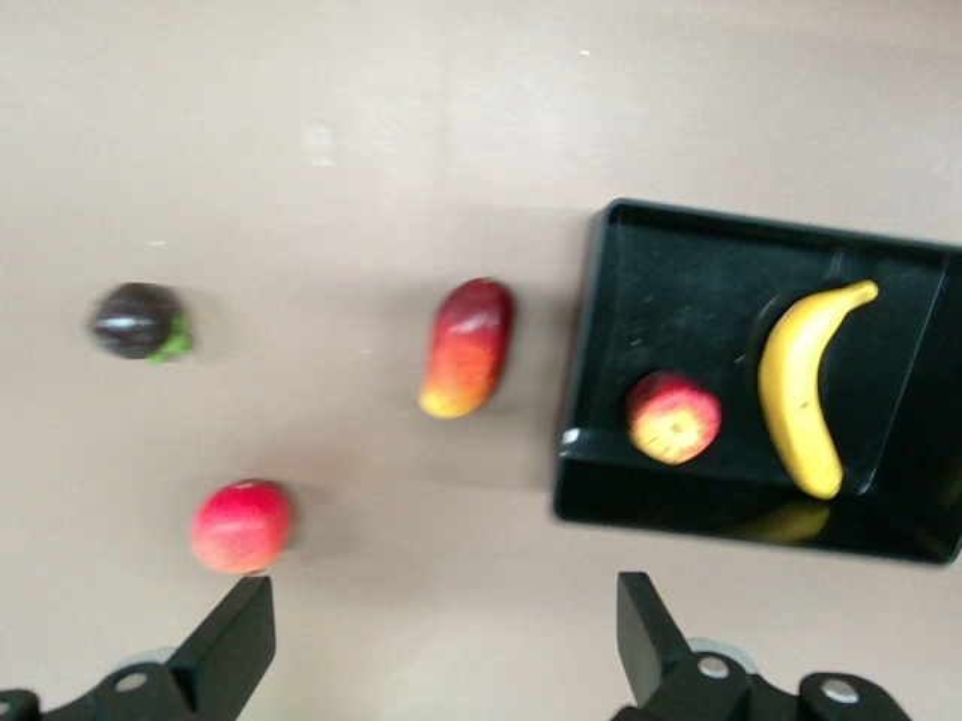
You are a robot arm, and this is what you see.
Do you need to move left to be aligned with the dark purple fruit? Return a boolean.
Answer:
True
Relative to where the hand is now, is the banana left or right?
Answer:
right
Is the apple to the gripper's left or to its right?
Answer:
right
Where along the depth axis is the apple, counting from the camera? I need it in inches. Digits only.
Answer:
18.0
Along the approach vector, what's the offset from the TCP to the banana? I need it in inches. Digits only.
Answer:
12.4
How much more must the gripper move forward for its fingers to be level with the dark purple fruit? I need it in inches. Digits only.
Answer:
11.7
